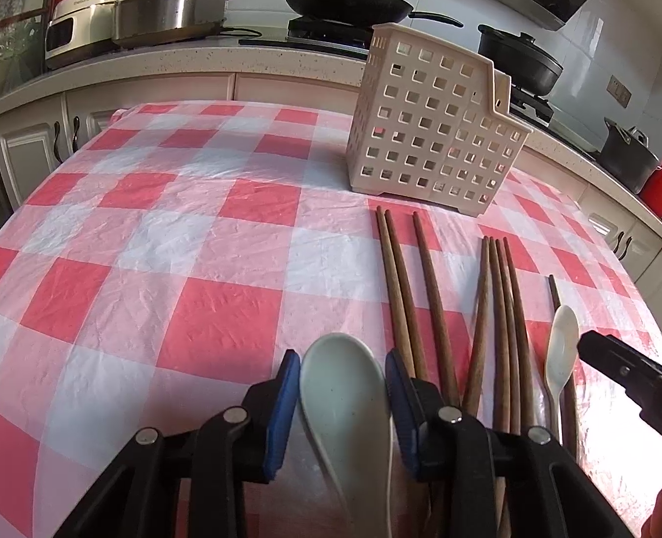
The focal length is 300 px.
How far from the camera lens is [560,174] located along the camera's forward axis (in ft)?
1.53

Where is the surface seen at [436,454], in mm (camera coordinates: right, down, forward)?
(25, 44, 60)

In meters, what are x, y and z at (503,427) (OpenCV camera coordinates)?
(0.089, 0.081, 0.123)

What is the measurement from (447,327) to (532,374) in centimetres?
6.9

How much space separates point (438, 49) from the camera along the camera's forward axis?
0.549 feet

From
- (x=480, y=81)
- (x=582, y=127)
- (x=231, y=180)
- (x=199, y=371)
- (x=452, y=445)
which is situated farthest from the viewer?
(x=582, y=127)

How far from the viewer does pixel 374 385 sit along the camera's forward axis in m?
0.11

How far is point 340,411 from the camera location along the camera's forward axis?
0.11m

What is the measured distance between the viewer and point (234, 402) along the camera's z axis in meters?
0.12

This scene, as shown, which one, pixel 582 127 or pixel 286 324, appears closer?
pixel 286 324

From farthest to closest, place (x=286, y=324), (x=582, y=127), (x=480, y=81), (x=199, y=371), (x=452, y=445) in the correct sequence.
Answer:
(x=582, y=127) > (x=480, y=81) > (x=286, y=324) > (x=199, y=371) > (x=452, y=445)

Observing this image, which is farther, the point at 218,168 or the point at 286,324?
the point at 218,168

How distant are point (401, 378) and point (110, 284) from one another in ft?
0.55

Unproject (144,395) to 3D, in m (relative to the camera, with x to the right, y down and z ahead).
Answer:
(-0.086, 0.056, 0.110)

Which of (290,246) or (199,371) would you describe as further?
(290,246)

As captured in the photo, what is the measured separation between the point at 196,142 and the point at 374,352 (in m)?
0.29

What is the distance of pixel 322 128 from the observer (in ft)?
1.21

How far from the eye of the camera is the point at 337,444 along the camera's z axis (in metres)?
0.10

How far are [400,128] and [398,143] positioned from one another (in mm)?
14

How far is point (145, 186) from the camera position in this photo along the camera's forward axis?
21.9 cm

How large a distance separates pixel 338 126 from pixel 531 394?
1.259 ft

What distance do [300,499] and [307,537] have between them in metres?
0.02

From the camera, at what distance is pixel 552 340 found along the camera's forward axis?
160 millimetres
